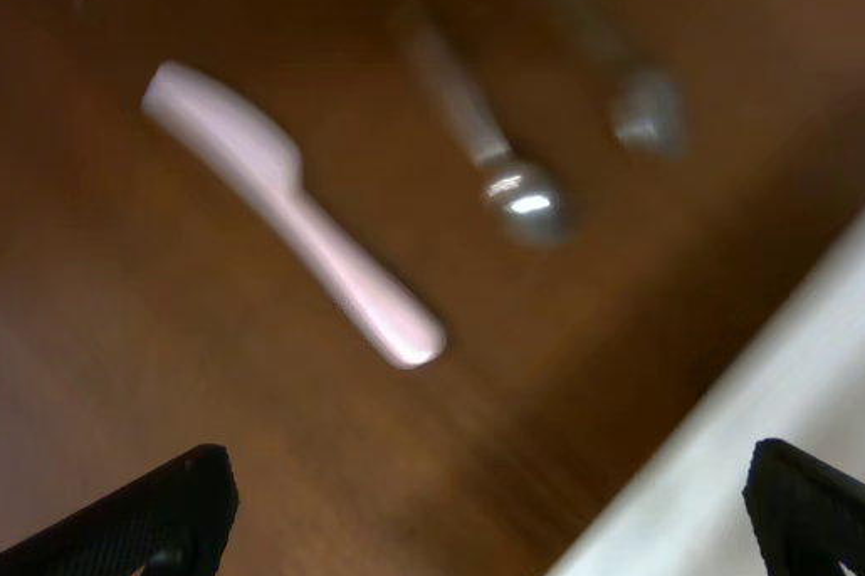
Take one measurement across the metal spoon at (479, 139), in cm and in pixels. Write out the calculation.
True size ≈ 12.2 cm
Edges: (403, 39), (557, 242)
Size in the image = √((557 − 403)² + (242 − 39)²) = 255 px
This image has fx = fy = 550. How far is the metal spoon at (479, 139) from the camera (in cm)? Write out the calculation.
Depth = focal length × true size ÷ size in the image = 550 × 12.2 ÷ 255 = 26.3 cm
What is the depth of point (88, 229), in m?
0.236
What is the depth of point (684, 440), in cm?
24.7
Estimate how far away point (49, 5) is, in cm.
24.8
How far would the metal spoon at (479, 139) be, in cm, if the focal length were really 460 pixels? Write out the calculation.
Depth = focal length × true size ÷ size in the image = 460 × 12.2 ÷ 255 = 22.0 cm
